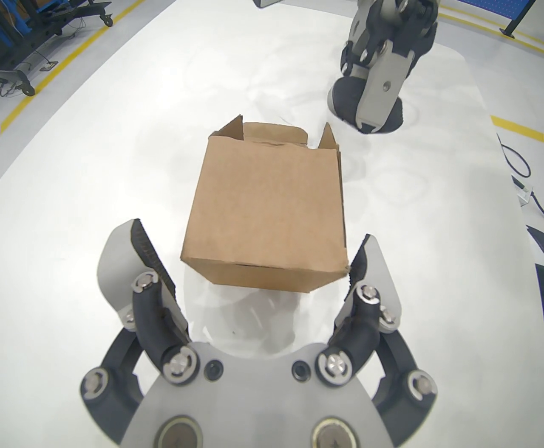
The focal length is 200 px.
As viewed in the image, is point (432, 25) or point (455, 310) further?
point (455, 310)

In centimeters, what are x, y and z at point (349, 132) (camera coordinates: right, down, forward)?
(11.0, -11.7, 24.5)

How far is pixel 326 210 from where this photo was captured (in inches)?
4.21

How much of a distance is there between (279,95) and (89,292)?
0.989ft

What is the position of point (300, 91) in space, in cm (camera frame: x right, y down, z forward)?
(5.5, -18.4, 27.0)

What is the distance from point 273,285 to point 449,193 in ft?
0.754

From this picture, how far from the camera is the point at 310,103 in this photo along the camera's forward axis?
261 mm

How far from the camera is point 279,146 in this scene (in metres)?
0.123

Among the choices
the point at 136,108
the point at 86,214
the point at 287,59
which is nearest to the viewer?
the point at 86,214

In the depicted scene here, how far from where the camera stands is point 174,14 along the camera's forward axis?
0.357 metres

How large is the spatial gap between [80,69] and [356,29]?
207.4cm

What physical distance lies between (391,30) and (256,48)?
262 millimetres

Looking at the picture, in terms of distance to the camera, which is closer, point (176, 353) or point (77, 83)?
point (176, 353)

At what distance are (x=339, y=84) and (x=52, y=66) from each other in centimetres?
236.2

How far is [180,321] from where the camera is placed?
81 mm

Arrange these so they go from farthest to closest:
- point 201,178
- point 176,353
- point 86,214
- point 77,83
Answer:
point 77,83 → point 86,214 → point 201,178 → point 176,353

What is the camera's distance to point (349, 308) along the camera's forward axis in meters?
0.083

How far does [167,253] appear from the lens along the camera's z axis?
0.175 metres

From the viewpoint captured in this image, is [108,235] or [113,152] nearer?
[108,235]

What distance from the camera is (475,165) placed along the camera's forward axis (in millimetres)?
236

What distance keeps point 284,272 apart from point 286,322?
3.05 inches

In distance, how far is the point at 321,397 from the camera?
0.171 feet

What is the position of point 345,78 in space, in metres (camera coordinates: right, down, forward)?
(0.066, -0.116, 0.152)
